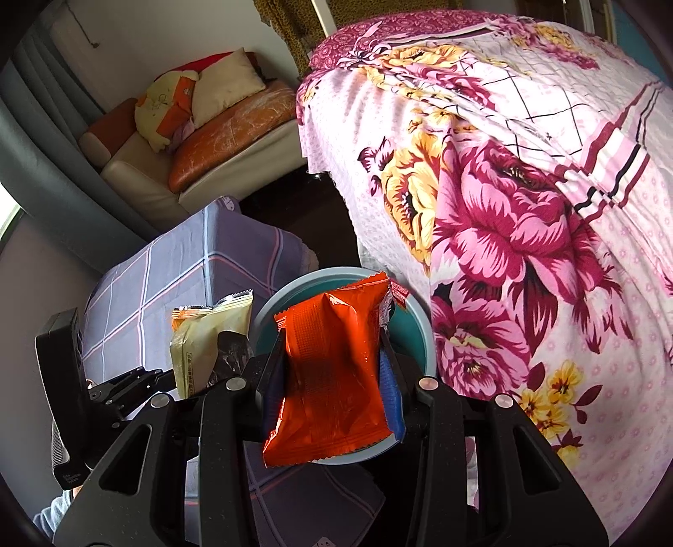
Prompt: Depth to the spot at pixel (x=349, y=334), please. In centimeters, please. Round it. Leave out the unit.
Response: 11

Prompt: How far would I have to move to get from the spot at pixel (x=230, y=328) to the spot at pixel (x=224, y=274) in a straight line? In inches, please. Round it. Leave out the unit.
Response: 8

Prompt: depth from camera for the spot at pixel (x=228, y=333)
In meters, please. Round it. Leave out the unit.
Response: 0.17

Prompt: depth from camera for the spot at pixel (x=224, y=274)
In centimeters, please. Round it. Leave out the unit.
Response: 35

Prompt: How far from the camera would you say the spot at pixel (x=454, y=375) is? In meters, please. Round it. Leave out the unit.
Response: 0.20

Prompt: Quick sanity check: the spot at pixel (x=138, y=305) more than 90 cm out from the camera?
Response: no

